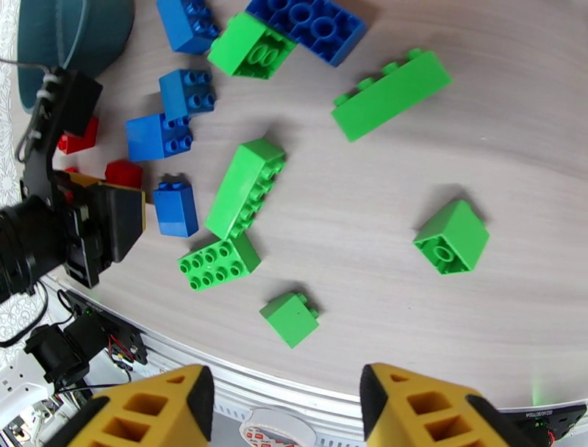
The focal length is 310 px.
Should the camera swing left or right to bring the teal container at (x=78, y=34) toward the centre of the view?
left
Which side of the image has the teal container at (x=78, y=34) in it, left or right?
left
